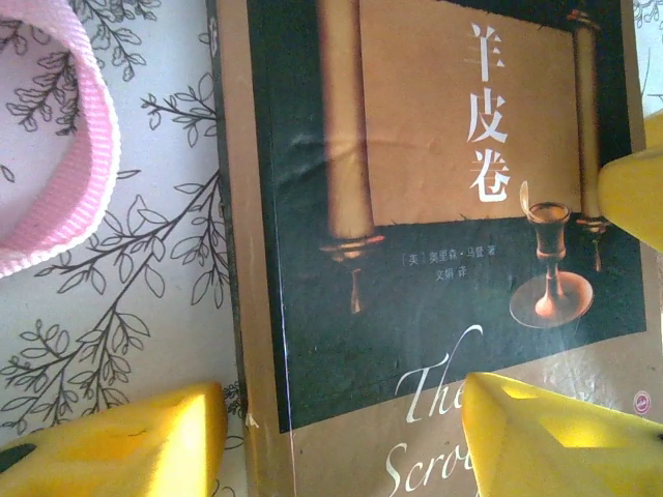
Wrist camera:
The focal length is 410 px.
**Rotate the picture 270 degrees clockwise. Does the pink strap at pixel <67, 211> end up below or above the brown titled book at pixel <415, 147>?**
below

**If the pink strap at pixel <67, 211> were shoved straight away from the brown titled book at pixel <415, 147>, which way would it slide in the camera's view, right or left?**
left

